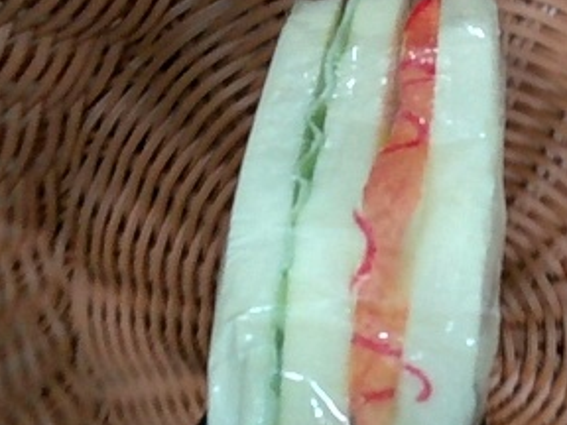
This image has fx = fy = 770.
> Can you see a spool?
no
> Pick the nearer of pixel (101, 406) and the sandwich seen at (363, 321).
the sandwich seen at (363, 321)
